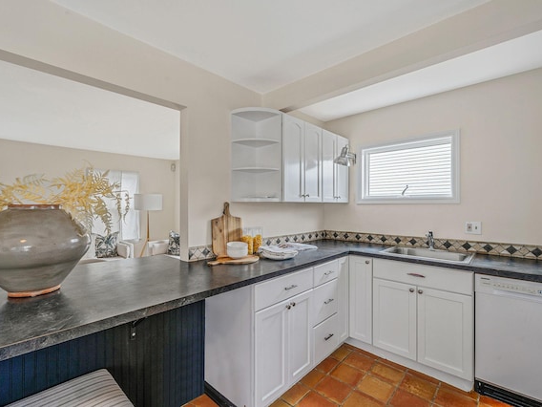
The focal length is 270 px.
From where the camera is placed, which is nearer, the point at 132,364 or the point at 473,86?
the point at 132,364

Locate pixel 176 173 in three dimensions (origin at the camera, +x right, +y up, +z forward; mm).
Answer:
(-2464, 781, 6915)

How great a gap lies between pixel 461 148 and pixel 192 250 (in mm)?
2526

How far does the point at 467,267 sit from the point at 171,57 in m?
2.54

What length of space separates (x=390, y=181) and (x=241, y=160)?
66.5 inches

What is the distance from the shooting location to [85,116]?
10.9 feet

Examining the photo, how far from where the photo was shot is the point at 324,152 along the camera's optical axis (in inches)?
110

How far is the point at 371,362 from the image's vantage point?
2.21 meters

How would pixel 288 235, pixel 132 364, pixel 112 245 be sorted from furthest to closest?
1. pixel 112 245
2. pixel 288 235
3. pixel 132 364

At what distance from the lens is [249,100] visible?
2449 millimetres

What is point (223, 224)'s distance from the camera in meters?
2.16

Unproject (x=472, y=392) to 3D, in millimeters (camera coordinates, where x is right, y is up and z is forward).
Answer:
(1412, -1318, 1860)

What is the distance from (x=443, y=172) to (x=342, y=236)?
125 cm

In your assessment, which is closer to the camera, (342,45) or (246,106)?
(342,45)

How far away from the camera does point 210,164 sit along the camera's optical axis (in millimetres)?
2100

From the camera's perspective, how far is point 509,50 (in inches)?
72.8

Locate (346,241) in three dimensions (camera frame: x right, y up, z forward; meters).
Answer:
(0.89, -0.44, 3.13)

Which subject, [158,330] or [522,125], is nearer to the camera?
[158,330]

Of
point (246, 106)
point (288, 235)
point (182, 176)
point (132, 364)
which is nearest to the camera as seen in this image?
point (132, 364)

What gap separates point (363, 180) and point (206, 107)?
1.94 m

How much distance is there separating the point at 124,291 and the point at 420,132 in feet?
9.35

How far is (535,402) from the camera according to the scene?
166 cm

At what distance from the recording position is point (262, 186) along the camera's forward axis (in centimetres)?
244
